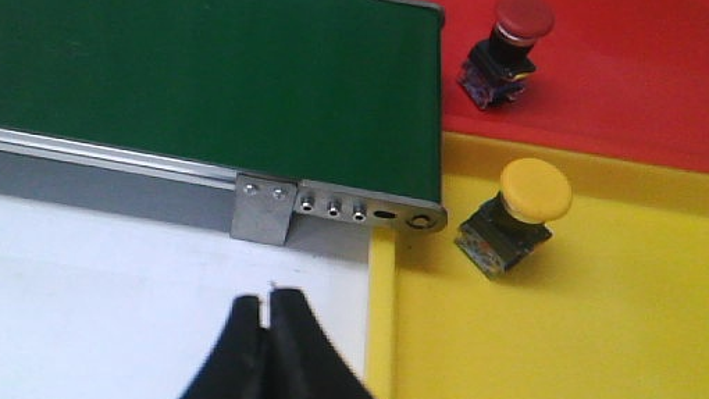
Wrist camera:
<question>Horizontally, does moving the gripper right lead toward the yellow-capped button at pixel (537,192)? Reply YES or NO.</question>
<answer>YES</answer>
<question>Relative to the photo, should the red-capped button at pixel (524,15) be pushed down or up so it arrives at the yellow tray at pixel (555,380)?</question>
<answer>down</answer>
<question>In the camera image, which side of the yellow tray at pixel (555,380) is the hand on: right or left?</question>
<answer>left</answer>
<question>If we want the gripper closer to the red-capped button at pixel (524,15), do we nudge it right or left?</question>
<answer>right</answer>
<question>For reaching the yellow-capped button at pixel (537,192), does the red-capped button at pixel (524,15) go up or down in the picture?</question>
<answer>down</answer>
